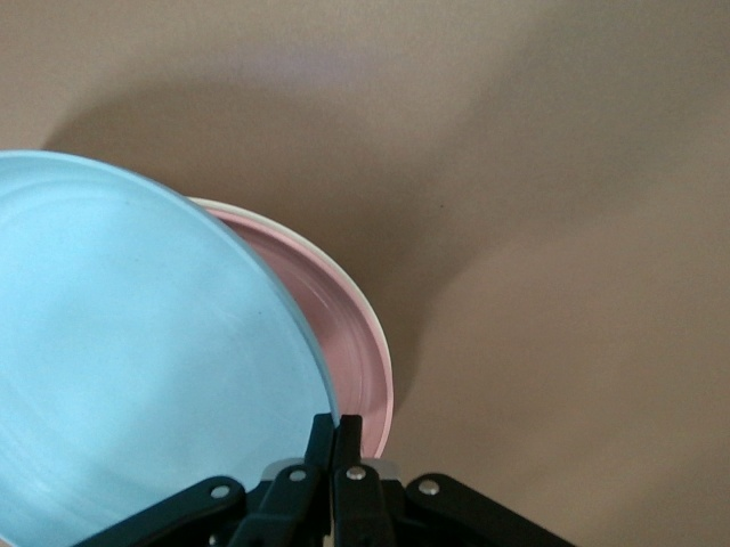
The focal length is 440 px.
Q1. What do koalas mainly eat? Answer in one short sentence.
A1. Koalas mainly eat eucalyptus leaves.

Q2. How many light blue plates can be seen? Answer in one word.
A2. One

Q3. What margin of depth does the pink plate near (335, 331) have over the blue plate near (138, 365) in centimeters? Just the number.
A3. 3.2

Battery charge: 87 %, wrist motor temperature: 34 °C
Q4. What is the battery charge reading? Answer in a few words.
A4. 87 %

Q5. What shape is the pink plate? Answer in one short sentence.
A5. The pink plate is round.

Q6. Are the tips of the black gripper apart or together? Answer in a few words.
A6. Together, nearly touching

